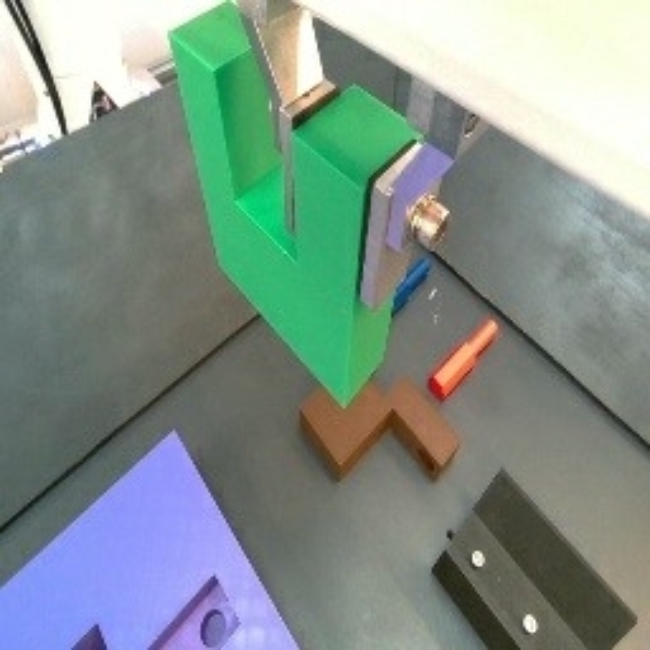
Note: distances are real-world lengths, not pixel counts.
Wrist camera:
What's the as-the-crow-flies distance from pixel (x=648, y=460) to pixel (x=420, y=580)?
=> Approximately 256mm.
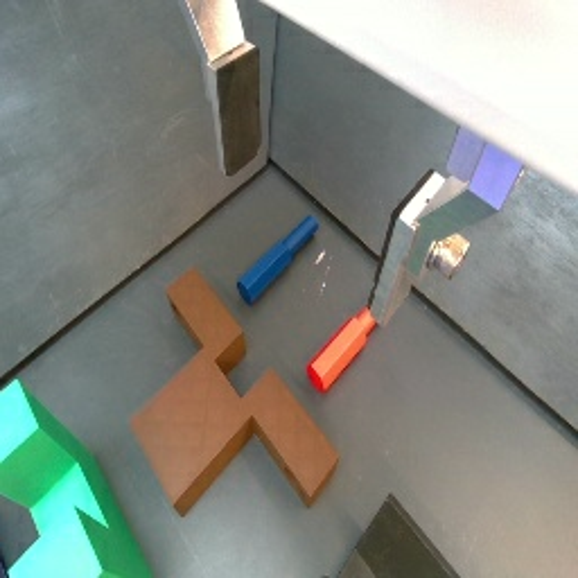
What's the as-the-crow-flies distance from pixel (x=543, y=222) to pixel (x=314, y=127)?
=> Approximately 229mm.
